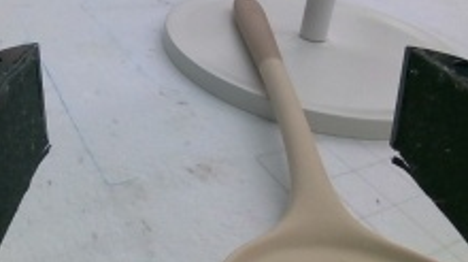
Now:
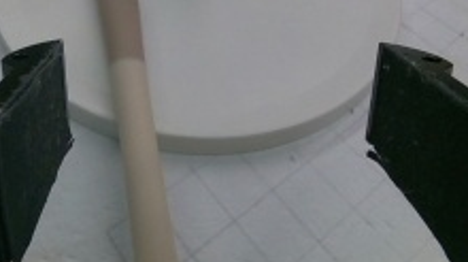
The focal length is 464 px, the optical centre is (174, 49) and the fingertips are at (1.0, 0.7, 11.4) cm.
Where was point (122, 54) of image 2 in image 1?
[267, 56]
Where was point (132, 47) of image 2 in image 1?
[275, 54]
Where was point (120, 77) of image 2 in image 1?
[268, 70]
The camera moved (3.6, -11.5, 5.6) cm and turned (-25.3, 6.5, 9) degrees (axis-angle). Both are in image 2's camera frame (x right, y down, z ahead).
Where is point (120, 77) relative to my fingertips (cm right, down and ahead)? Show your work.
Match in image 1: (268, 70)
Lens distortion: small
Without the rotation = (268, 70) rotated by (25.3, -6.5, -9) degrees = (205, -155)
Shift in y = -155 − 77 = -232 px
Pixels from centre = -155 − 49 = -204 px
Depth = (focal length × move down − pixels from centre × move ahead) ÷ shift = (464 × (-11.5) − (-204) × 5.6) ÷ (-232) = (-5336 − (-1142.4)) ÷ (-232) = -4193.6 ÷ (-232) = 18.1 cm
Right of the camera = (x − centre x) × depth ÷ focal length = (120 − 174) × 18.1 ÷ 464 = -2.1 cm
Down from the camera = (y − centre y) × depth ÷ focal length = (77 − 49) × 18.1 ÷ 464 = 1.1 cm
From the fingertips = (right, down, depth) − fingertips = (-2.1, 1.1, 18.1) − (1.0, 0.7, 11.4) = (-3.1, 0.4, 6.7) cm
Between the fingers? no
